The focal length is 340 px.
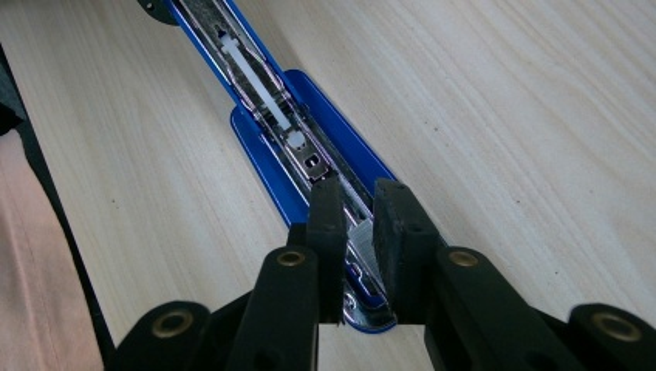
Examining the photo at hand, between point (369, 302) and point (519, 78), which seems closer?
point (369, 302)

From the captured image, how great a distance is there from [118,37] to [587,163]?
0.272 meters

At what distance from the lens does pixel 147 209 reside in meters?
0.185

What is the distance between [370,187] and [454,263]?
3.49 inches

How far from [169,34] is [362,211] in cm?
16.7

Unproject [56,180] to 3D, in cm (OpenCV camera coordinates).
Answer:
(-16.0, -0.3, 19.7)

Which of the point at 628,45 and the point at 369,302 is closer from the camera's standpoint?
the point at 369,302

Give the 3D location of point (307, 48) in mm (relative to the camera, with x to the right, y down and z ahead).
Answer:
(-12, -77, 190)

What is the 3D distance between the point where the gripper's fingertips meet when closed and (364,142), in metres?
0.060

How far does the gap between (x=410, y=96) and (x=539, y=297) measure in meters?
0.112

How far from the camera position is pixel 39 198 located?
0.679ft

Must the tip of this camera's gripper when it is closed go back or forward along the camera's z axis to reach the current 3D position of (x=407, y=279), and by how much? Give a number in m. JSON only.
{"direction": "back", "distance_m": 0.037}

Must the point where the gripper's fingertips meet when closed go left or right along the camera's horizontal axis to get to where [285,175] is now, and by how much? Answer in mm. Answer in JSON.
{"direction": "left", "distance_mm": 29}

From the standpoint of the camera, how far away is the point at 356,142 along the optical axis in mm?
165

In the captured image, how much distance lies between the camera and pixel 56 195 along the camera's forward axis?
0.201 meters

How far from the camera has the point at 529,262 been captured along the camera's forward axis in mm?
152

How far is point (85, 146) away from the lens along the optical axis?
19.8 centimetres

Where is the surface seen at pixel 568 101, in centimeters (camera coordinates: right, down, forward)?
(11.8, -4.1, 16.3)

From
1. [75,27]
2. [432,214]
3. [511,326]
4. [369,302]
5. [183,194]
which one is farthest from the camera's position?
[75,27]

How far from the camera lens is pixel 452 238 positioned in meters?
0.158

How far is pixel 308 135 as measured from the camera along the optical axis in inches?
5.80

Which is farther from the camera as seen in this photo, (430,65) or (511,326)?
(430,65)

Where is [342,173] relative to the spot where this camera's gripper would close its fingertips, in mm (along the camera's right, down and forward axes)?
(-2, -11, 35)

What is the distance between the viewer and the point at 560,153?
0.159 meters

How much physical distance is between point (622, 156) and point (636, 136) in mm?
12

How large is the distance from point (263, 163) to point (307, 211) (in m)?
0.034

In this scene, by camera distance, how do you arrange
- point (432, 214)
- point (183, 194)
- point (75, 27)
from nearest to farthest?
point (432, 214) → point (183, 194) → point (75, 27)
